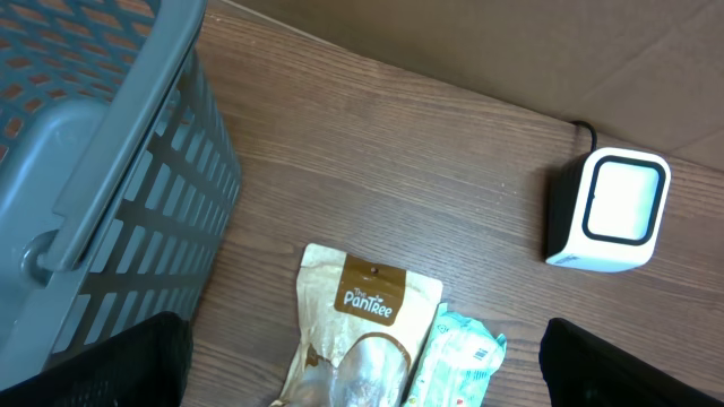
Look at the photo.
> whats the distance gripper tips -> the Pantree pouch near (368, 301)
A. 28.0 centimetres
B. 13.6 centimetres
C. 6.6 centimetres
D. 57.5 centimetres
A. 28.0 centimetres
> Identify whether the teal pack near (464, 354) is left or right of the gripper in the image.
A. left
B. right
B. right
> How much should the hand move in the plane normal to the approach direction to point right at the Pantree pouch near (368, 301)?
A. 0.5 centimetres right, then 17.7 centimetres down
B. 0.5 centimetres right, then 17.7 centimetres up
A. 0.5 centimetres right, then 17.7 centimetres down
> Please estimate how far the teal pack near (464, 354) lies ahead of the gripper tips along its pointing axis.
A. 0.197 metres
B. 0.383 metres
A. 0.197 metres
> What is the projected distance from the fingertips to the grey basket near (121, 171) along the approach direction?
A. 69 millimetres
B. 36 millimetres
A. 69 millimetres
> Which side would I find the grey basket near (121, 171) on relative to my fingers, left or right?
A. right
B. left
B. left
